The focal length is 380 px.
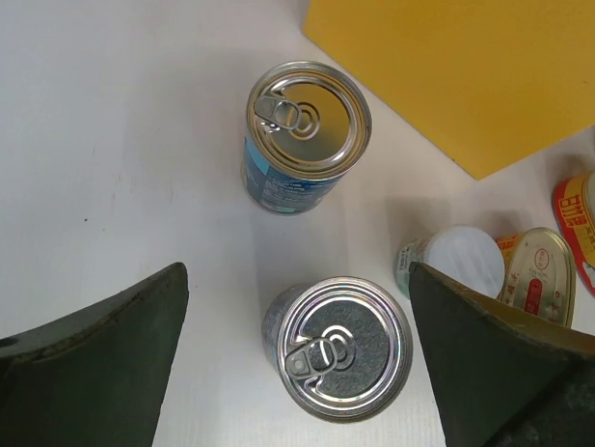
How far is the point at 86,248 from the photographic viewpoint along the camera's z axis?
1.031 feet

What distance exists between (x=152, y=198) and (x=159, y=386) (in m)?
0.239

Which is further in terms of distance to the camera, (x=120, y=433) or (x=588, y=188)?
(x=588, y=188)

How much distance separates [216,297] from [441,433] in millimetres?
235

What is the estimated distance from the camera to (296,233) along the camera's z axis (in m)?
0.347

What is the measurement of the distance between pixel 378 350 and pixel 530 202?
0.282 metres

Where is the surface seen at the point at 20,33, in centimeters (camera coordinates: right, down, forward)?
(-25.1, -17.2, 34.2)

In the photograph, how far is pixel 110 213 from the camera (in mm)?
323

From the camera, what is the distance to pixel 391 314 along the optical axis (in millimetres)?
230

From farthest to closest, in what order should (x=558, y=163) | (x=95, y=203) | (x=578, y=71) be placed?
1. (x=558, y=163)
2. (x=95, y=203)
3. (x=578, y=71)

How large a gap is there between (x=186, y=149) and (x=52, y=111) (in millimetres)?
120

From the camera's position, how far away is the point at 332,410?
0.213 metres

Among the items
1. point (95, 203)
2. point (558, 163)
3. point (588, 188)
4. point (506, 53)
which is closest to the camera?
point (506, 53)

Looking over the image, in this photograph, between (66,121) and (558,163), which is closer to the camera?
(66,121)

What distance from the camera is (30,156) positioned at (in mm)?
322

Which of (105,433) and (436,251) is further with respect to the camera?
(436,251)

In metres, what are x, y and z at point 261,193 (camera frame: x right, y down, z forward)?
(-0.029, -0.024, 0.305)

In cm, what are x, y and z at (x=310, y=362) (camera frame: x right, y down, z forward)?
(0.7, 8.0, 21.6)

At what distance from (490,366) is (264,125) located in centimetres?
19.9

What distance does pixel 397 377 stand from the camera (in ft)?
0.730

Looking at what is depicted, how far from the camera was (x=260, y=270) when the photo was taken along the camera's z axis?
335 mm

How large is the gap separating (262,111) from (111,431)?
20.0 centimetres

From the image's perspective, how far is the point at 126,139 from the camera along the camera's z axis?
0.338 metres
